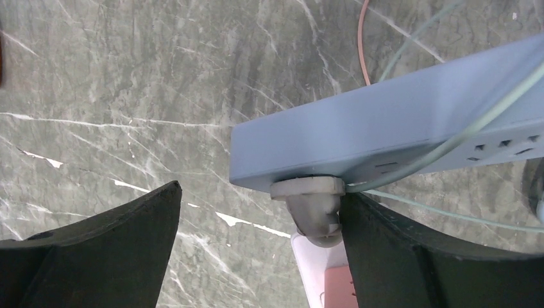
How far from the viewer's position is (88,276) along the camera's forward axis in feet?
0.241

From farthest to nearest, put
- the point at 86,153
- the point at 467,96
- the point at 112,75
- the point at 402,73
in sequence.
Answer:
the point at 86,153, the point at 112,75, the point at 402,73, the point at 467,96

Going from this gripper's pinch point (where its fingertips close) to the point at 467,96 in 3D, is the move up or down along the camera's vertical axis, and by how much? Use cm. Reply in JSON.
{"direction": "up", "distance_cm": 3.5}

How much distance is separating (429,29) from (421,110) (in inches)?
6.17

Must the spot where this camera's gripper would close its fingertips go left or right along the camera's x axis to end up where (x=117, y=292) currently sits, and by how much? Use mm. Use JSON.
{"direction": "left", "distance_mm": 43}

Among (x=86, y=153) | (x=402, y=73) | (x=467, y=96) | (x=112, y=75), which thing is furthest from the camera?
(x=86, y=153)

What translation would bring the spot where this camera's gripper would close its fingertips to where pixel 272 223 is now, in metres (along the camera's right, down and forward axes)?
(0.008, 0.045, 0.105)

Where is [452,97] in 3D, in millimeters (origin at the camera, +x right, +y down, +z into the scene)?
(55, -18, 83)

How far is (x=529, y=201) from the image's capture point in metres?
0.212

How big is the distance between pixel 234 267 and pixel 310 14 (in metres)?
0.237

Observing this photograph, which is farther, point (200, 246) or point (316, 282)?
point (200, 246)

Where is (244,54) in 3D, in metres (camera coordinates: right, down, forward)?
(-0.023, -0.085, 0.231)

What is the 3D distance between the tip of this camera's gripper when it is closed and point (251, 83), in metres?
0.116

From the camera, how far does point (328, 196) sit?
110mm

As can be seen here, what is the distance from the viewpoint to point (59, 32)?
25.8 centimetres

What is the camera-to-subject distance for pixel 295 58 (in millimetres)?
224

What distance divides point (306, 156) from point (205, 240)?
0.203 metres

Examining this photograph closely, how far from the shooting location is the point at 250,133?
0.119 meters

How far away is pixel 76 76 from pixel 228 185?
0.593 feet

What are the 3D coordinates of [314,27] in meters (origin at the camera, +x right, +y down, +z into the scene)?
(0.034, -0.101, 0.217)

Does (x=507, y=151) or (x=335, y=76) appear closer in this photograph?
(x=507, y=151)

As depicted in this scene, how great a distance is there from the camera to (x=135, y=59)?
0.818 feet

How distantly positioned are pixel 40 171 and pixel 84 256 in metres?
0.297

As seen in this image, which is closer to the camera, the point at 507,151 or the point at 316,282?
the point at 507,151

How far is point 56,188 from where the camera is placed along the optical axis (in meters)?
0.292

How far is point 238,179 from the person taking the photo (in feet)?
0.383

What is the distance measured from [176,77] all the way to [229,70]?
0.049m
